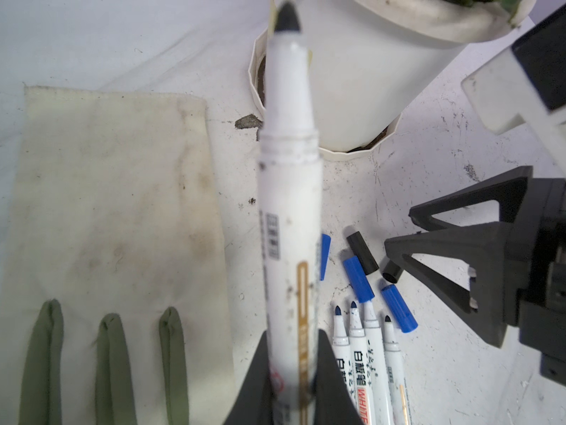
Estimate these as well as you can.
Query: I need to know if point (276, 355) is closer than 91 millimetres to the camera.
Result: yes
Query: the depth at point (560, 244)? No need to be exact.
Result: 10 centimetres
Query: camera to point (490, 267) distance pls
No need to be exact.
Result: 11 centimetres
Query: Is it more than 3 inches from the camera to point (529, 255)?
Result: yes
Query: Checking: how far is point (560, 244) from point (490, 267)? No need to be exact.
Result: 3 centimetres
